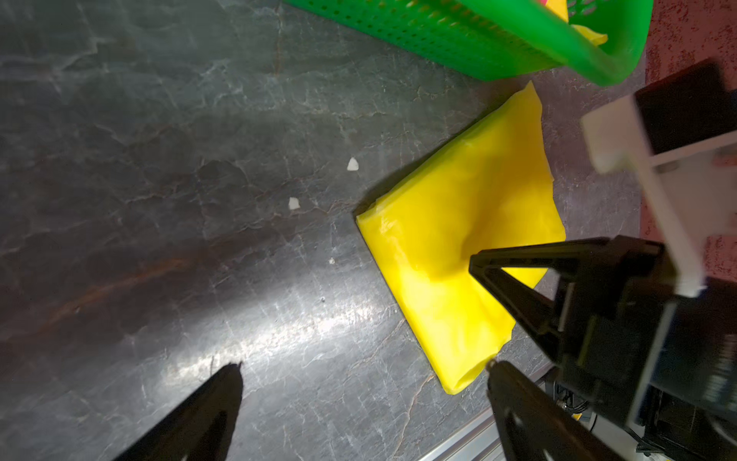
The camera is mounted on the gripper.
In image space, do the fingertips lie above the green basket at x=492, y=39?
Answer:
No.
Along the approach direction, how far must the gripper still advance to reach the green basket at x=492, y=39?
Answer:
Around 123 mm forward.
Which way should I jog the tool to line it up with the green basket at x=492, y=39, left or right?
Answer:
Should be right.
